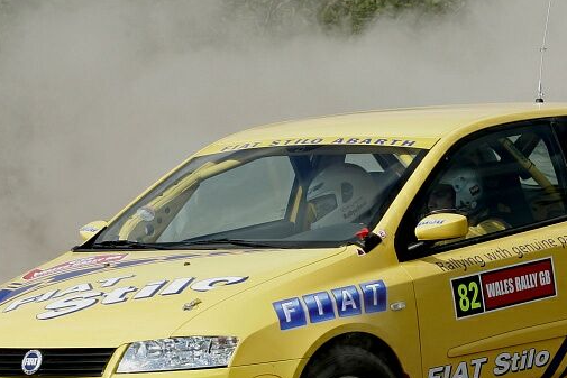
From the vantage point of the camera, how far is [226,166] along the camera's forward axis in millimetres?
16476

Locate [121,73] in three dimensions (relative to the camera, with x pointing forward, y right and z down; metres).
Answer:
(35.38, -1.64, -1.17)

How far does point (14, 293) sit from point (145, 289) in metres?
1.04

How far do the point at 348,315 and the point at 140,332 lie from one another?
98cm

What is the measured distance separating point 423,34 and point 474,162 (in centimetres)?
2084

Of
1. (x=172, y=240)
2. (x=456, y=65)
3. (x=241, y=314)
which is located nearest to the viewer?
(x=241, y=314)

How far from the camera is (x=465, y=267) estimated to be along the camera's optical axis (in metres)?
14.4

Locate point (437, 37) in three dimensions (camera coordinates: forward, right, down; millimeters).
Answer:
(35150, 1552, -1530)

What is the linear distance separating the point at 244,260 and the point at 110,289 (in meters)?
0.60

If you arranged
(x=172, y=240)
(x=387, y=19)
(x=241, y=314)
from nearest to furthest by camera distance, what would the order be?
(x=241, y=314), (x=172, y=240), (x=387, y=19)

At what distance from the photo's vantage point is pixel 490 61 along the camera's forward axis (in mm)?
33797

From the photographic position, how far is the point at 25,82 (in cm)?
3552

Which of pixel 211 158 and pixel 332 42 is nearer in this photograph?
pixel 211 158

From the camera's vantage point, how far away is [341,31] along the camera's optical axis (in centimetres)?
3789

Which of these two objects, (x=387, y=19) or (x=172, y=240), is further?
(x=387, y=19)

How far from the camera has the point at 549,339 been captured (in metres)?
15.0

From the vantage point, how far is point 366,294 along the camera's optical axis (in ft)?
45.0

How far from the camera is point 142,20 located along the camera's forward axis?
3667 cm

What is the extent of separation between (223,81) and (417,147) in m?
19.8

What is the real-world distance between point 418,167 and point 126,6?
22.4m

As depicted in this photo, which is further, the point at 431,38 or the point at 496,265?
the point at 431,38

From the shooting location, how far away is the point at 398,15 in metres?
43.7

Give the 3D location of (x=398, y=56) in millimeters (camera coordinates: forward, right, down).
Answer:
(35186, 1157, -1338)
